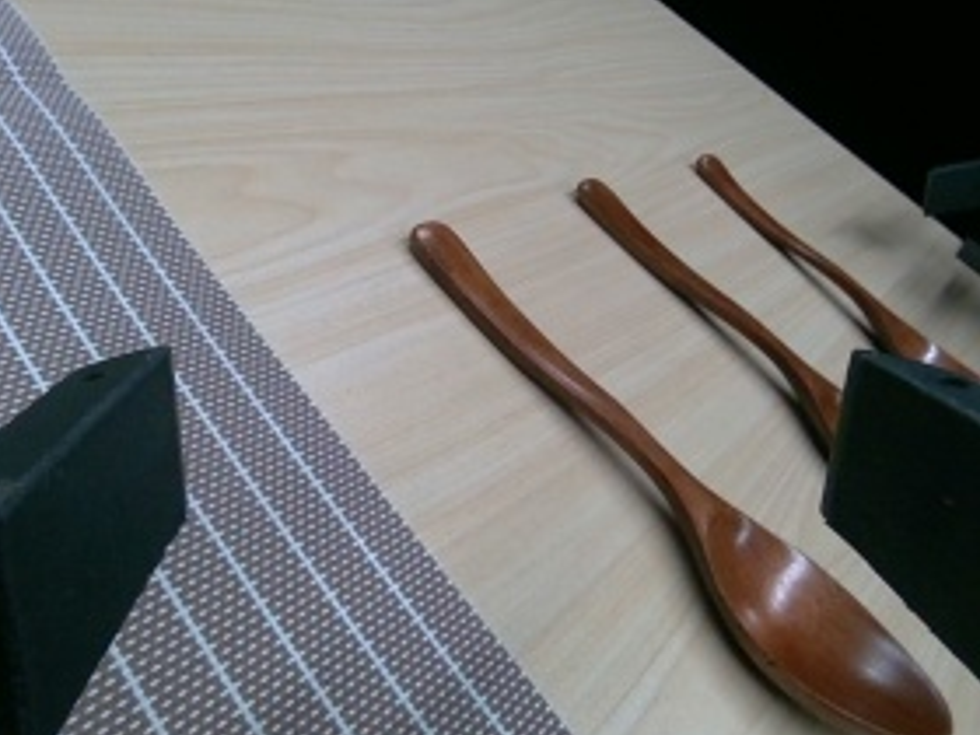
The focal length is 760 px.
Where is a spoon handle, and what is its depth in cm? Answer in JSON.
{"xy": [439, 250], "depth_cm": 23.3}
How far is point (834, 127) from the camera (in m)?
0.588
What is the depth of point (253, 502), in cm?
15.6
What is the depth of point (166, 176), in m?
0.212
